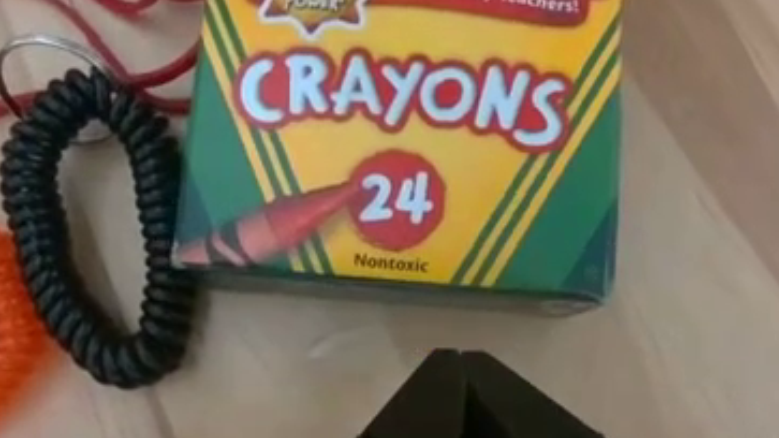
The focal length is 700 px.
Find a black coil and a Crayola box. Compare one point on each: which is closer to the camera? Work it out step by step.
Black coil: at (125, 359), depth ~ 13.2 cm
Crayola box: at (402, 157), depth ~ 11.2 cm
Depths: 11.2 < 13.2
Closer to the camera: Crayola box
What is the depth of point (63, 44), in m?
0.149
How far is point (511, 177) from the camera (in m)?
0.112
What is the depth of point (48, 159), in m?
0.137
